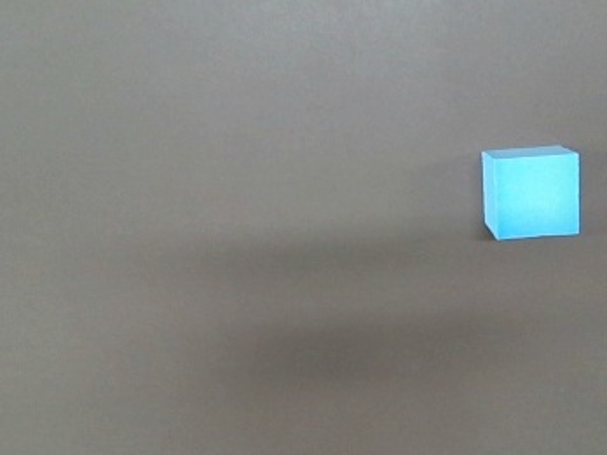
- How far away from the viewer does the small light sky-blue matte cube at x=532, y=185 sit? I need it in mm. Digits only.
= 498
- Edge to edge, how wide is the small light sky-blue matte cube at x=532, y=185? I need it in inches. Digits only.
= 2.7
